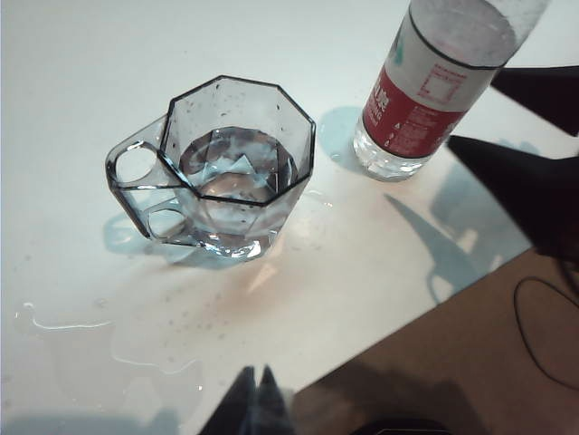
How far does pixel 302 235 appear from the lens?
30.4 cm

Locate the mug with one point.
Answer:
(237, 167)

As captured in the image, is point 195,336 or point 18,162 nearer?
point 195,336

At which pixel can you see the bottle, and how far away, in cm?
(425, 91), 24.6 cm

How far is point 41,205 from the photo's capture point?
0.28 metres

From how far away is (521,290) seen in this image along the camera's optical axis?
31.2 cm

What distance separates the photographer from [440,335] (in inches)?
11.28

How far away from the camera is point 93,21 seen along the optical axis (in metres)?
0.36

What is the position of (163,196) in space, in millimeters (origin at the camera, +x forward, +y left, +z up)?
(297, 97, 16)

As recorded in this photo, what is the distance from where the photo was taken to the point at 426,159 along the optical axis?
0.32 m

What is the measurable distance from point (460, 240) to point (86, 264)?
272 millimetres

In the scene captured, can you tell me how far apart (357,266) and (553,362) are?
6.03 inches

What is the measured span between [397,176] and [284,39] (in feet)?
0.56

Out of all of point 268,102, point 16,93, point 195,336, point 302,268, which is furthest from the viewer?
point 16,93

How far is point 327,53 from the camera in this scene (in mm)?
387

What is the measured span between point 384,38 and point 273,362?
0.32m

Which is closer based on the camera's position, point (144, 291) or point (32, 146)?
point (144, 291)

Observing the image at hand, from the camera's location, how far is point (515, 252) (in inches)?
12.84

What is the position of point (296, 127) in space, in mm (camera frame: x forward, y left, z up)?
(229, 1, 51)
